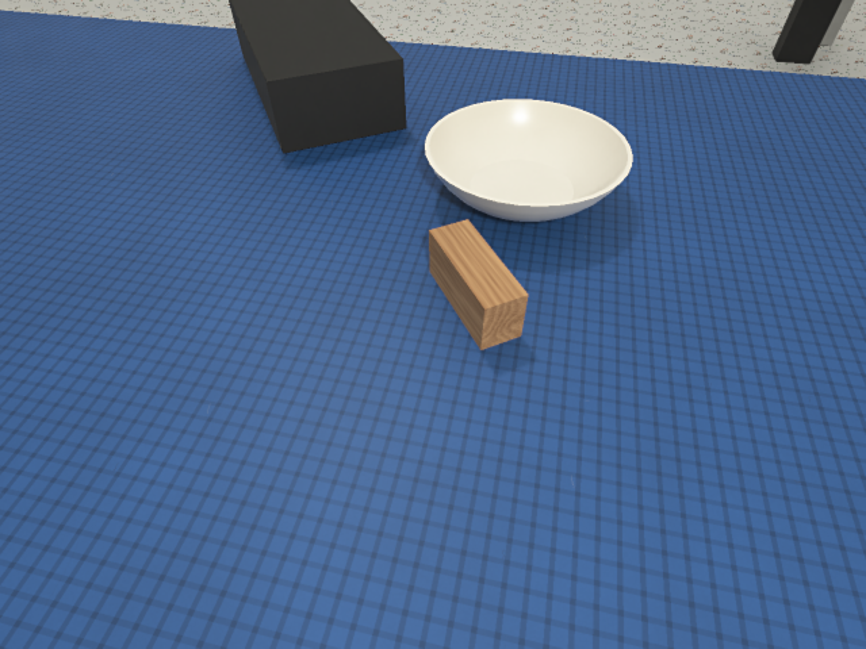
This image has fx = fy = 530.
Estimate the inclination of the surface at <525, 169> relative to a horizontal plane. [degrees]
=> 0°
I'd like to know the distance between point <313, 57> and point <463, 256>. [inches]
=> 9 inches
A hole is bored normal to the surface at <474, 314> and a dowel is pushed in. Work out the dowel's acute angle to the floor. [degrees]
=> 0°
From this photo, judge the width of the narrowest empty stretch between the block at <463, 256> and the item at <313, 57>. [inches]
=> 7 inches
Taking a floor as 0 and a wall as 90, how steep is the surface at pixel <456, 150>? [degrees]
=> 47°
